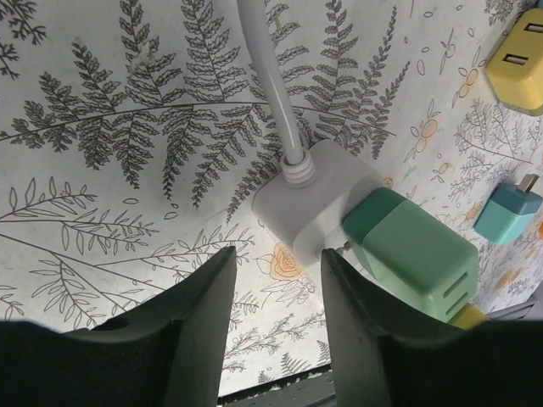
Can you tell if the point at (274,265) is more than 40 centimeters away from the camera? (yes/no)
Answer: No.
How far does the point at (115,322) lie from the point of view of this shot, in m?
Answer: Approx. 0.076 meters.
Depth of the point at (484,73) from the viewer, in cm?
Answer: Approx. 20.3 centimeters.
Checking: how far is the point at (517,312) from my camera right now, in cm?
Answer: Approx. 64.1 centimeters.
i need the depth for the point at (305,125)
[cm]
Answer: Approx. 15.3 centimeters.
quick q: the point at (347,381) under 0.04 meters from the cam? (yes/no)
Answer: No.
